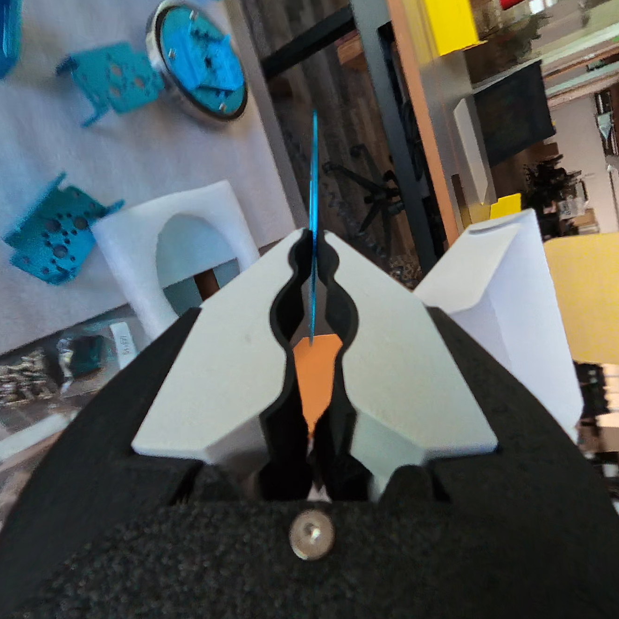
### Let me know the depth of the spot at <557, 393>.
About 0.589m.

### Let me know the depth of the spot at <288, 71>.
About 1.705m.

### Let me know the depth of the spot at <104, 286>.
About 0.236m.

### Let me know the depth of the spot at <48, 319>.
About 0.212m.

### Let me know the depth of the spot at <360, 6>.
About 0.867m.

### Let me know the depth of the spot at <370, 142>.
About 2.366m.

